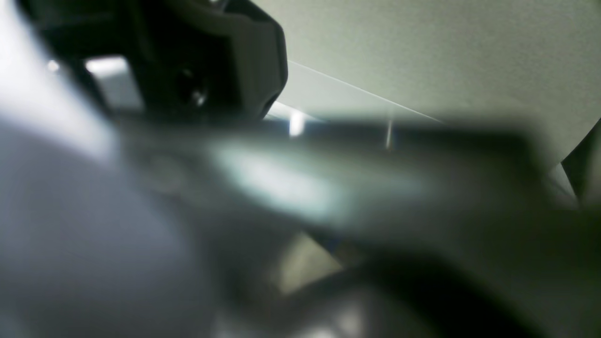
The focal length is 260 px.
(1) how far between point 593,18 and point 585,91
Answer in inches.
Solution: 3.8 in
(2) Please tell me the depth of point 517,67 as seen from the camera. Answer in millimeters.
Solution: 360 mm
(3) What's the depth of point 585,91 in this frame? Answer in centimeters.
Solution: 34.8 cm
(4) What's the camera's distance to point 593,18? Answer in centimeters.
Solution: 30.0 cm
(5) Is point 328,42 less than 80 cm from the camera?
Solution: Yes
